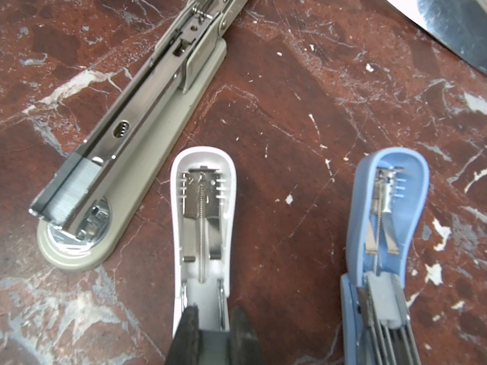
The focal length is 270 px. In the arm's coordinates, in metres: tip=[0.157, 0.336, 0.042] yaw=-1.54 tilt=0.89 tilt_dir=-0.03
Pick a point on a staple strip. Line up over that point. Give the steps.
Staple strip: at (213, 363)
Going straight down, the gripper lands at: (207, 319)
Error right in the image ≈ 0.000 m
Error up in the image ≈ -0.009 m
Image right, in the arm's axes = (cos(yaw), sin(yaw)) = (cos(-1.54), sin(-1.54)) = (0.031, -1.000)
Image up, in the arm's axes = (-sin(yaw), cos(yaw)) = (1.000, 0.031)
Move = error right * image right + error up * image up = 0.000 * (0.031, -1.000) + (-0.009) * (1.000, 0.031) = (-0.009, 0.000) m
Target = tip + move = (0.157, 0.336) + (-0.009, 0.000) = (0.148, 0.336) m
Distance to move = sqrt((-0.009)^2 + 0.000^2) = 0.009 m
Lined up before the move (within 0.02 m)? 0.009 < 0.02, so yes
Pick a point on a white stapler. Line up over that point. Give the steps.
White stapler: at (201, 214)
Going straight down, the gripper lands at: (207, 319)
Error right in the image ≈ -0.002 m
Error up in the image ≈ 0.038 m
Image right, in the arm's axes = (cos(yaw), sin(yaw)) = (cos(-1.54), sin(-1.54)) = (0.031, -1.000)
Image up, in the arm's axes = (-sin(yaw), cos(yaw)) = (1.000, 0.031)
Move = error right * image right + error up * image up = -0.002 * (0.031, -1.000) + 0.038 * (1.000, 0.031) = (0.038, 0.003) m
Target = tip + move = (0.157, 0.336) + (0.038, 0.003) = (0.195, 0.339) m
Distance to move = sqrt(0.038^2 + 0.003^2) = 0.038 m
Lined up before the move (within 0.02 m)? 0.038 >= 0.02, so no
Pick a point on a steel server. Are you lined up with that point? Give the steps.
Steel server: at (465, 20)
Going straight down, the gripper lands at: (207, 319)
Error right in the image ≈ 0.192 m
Error up in the image ≈ 0.177 m
Image right, in the arm's axes = (cos(yaw), sin(yaw)) = (cos(-1.54), sin(-1.54)) = (0.031, -1.000)
Image up, in the arm's axes = (-sin(yaw), cos(yaw)) = (1.000, 0.031)
Move = error right * image right + error up * image up = 0.192 * (0.031, -1.000) + 0.177 * (1.000, 0.031) = (0.183, -0.187) m
Target = tip + move = (0.157, 0.336) + (0.183, -0.187) = (0.340, 0.149) m
Distance to move = sqrt(0.183^2 + (-0.187)^2) = 0.262 m
Lined up (within 0.02 m)? 0.262 >= 0.02, so no
